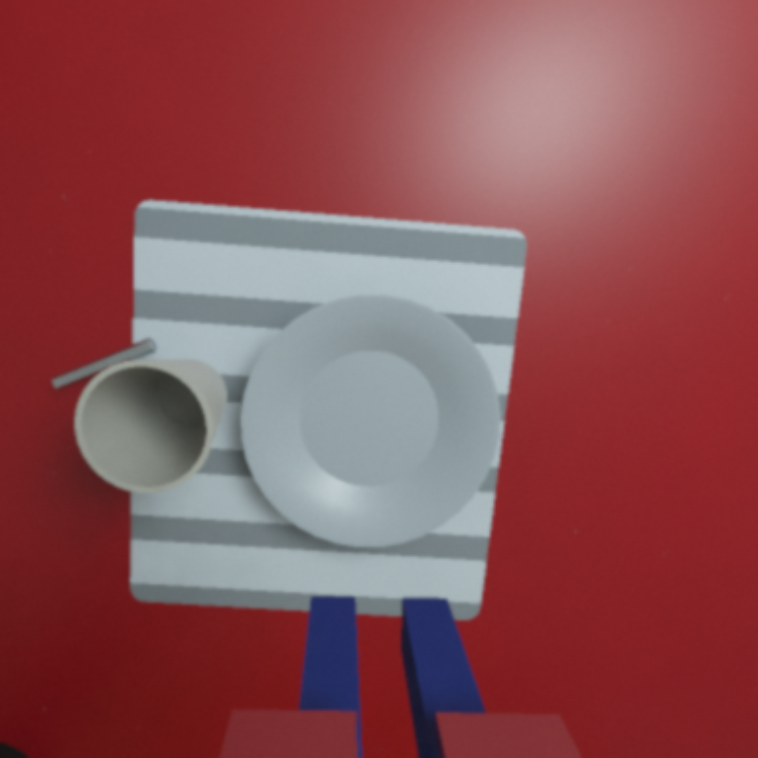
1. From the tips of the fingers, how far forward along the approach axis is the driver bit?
About 195 millimeters.
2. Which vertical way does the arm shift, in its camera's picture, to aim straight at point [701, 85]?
Up.
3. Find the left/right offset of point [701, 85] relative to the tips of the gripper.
205 millimeters to the right.
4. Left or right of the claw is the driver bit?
Left.
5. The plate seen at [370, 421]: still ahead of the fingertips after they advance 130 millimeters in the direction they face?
Yep.
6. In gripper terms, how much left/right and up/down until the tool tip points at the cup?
125 millimeters to the left and 6 millimeters up.
